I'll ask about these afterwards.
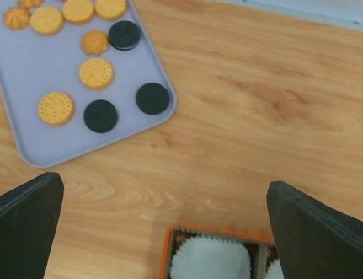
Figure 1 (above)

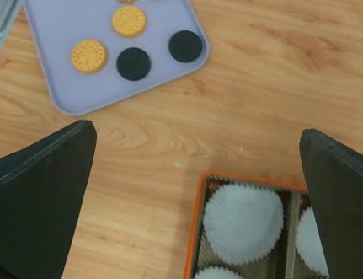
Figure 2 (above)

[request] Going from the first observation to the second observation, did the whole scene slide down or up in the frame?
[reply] up
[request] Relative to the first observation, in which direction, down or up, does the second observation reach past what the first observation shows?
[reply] down
